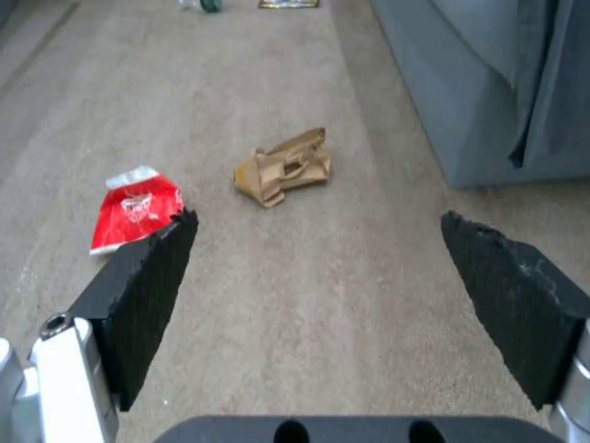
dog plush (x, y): no dog plush visible
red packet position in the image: (x=135, y=207)
